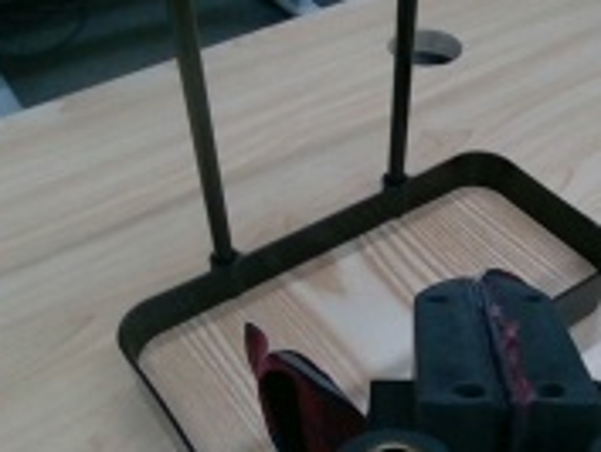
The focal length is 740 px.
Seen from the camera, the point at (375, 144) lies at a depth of 42.4 cm.
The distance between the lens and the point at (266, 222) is 37.8 cm.
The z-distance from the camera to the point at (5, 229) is 38.6 cm.
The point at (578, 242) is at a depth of 32.9 cm.
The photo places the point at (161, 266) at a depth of 35.9 cm.
